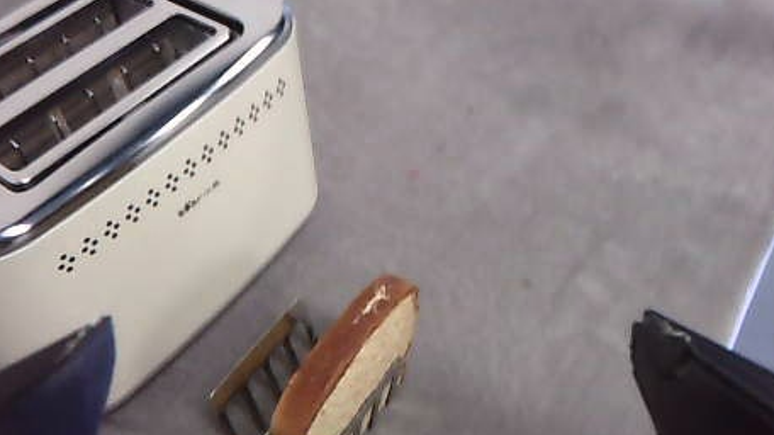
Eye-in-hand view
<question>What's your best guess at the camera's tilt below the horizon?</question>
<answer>About 49°</answer>
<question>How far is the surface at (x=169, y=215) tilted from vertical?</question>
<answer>About 0°</answer>
